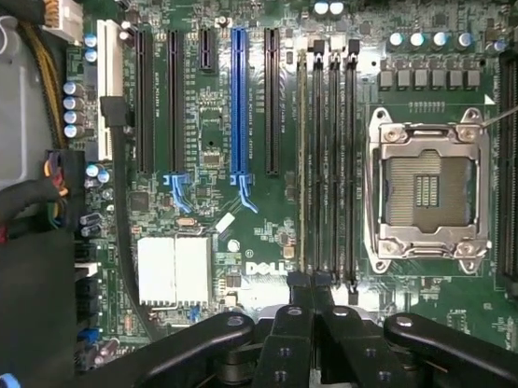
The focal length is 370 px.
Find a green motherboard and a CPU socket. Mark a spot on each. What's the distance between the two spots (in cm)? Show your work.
Green motherboard: pixel (281, 219), depth ≈ 23.3 cm
CPU socket: pixel (427, 206), depth ≈ 22.6 cm
Difference in the image plane ≈ 9.0 cm
Depth difference = 23.3 − 22.6 = 0.7 cm
Total distance = √(difference in the image plane² + depth difference²) = √(9.0² + 0.7²) = 9.0 cm
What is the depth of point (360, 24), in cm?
22.7
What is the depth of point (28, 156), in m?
0.216
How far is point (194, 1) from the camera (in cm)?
23.3
